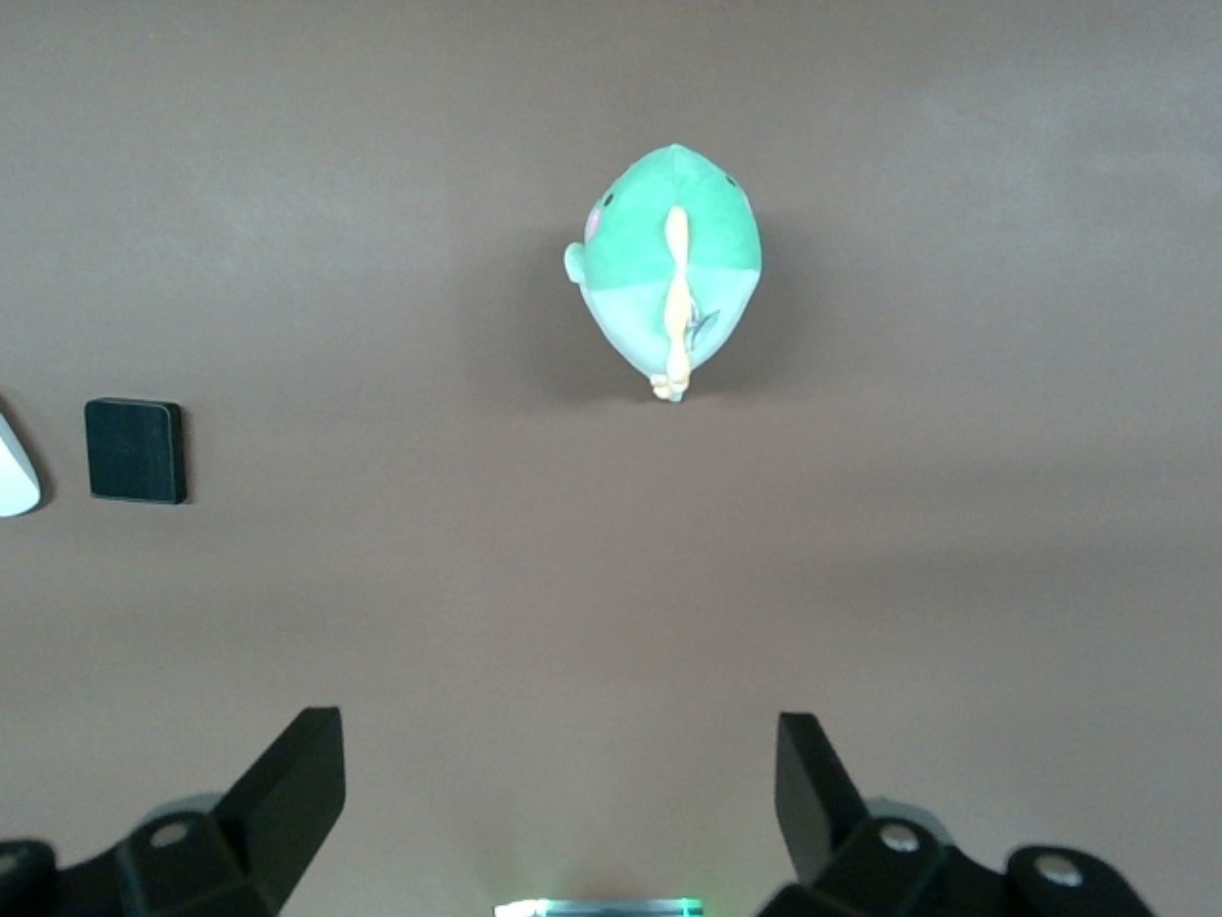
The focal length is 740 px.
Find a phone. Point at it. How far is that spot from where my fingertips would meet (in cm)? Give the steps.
Where the fingertips would meet: at (567, 730), depth ≈ 16.4 cm
Phone: at (134, 449), depth ≈ 60.2 cm
Ahead = object depth - fingertip depth = 60.2 - 16.4 = 43.8 cm
Right of the fingertips ≈ -38.4 cm
Down from the fingertips ≈ -6.9 cm
Straight-line distance = sqrt(ahead^2 + right^2 + down^2) = sqrt(43.8^2 + (-38.4)^2 + (-6.9)^2) = 58.7 cm
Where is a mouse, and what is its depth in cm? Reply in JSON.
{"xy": [10, 469], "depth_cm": 61.1}
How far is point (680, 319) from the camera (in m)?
0.40
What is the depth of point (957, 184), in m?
0.55
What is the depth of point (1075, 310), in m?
0.56
